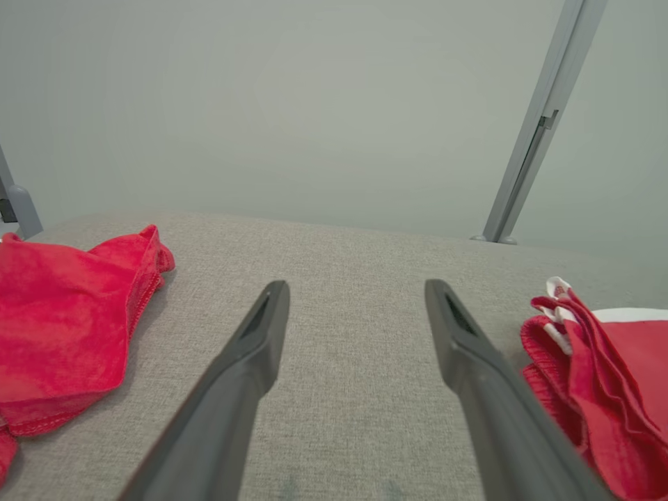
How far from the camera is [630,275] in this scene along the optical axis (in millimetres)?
377

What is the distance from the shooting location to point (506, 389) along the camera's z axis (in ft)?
0.21

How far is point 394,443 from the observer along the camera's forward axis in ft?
0.58

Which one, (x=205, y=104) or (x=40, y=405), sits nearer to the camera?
(x=40, y=405)

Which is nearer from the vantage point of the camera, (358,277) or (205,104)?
(358,277)

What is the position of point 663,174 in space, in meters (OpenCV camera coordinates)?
(0.665, -0.157, 0.619)

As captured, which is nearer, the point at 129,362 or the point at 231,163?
the point at 129,362

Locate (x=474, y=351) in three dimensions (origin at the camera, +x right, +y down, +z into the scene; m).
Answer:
(0.032, 0.023, 0.074)

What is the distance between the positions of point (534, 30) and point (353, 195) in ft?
1.34

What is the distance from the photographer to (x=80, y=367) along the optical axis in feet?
0.63

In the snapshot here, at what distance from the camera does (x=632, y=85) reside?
55.4 centimetres

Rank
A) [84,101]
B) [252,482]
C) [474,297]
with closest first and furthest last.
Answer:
1. [252,482]
2. [474,297]
3. [84,101]

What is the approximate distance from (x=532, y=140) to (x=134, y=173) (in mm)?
758

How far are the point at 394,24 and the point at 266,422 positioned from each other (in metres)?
0.59

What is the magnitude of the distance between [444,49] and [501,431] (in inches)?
24.79

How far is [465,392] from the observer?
73 mm

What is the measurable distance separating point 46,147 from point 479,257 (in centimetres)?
77.9

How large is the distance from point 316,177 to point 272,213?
0.391ft

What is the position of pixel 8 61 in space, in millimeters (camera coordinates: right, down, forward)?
(-538, -313, 593)

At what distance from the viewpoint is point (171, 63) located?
23.07 inches

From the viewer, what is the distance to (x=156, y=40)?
0.57 meters

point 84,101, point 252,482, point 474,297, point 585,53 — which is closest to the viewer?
point 252,482

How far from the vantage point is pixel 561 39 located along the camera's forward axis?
0.53m
